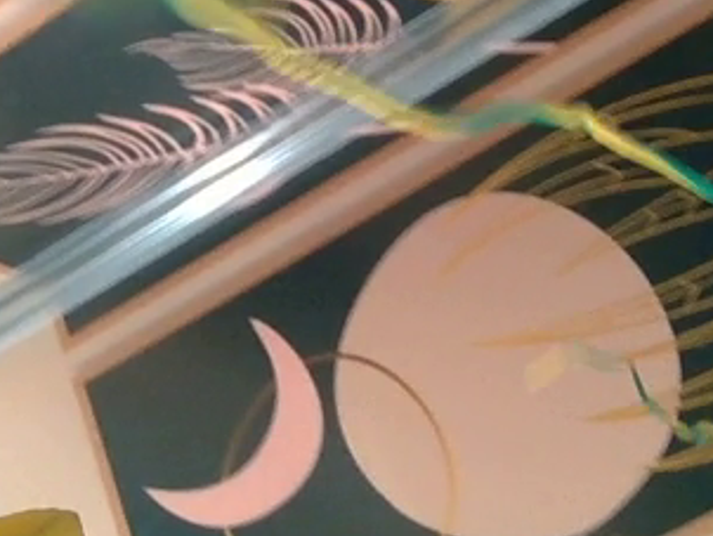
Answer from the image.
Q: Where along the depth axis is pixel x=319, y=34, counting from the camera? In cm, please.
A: about 69.5 cm
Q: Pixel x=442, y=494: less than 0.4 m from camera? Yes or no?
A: no
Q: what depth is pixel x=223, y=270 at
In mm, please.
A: about 779 mm
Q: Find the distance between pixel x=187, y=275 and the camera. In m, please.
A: about 0.790 m
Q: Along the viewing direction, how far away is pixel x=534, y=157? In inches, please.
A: about 27.8 in
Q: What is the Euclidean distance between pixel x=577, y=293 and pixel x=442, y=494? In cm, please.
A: about 17.3 cm
